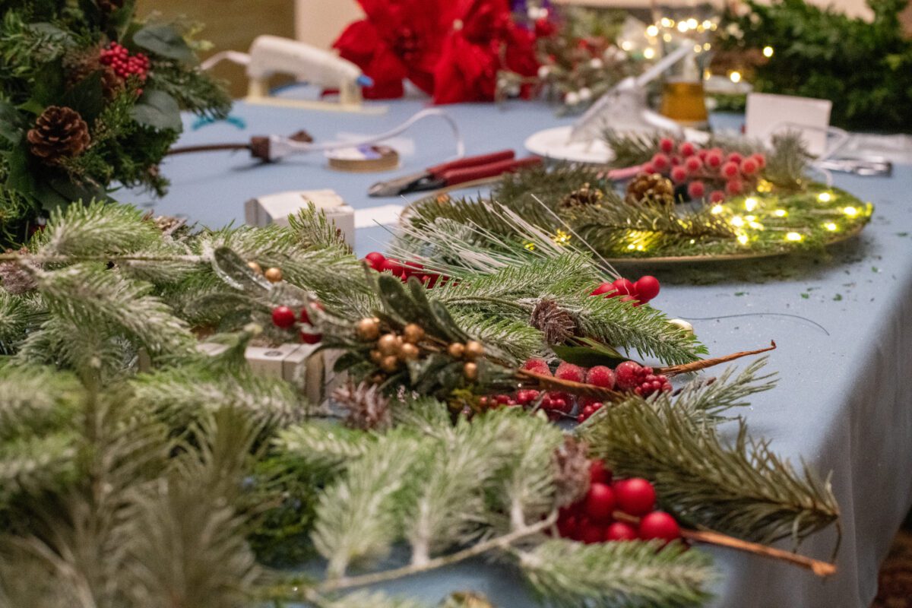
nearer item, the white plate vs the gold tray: the gold tray
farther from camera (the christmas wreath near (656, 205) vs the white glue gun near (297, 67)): the white glue gun
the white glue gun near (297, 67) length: 0.6 feet
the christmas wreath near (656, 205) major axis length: 1.1 feet
